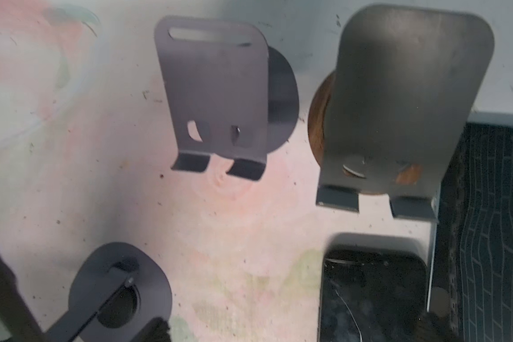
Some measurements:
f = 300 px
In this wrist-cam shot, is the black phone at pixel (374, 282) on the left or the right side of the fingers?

right

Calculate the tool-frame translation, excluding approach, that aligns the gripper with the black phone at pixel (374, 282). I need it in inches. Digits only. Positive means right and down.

[2.5, 3.2]

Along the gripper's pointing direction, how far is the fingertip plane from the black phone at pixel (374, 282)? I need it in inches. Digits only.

3.5

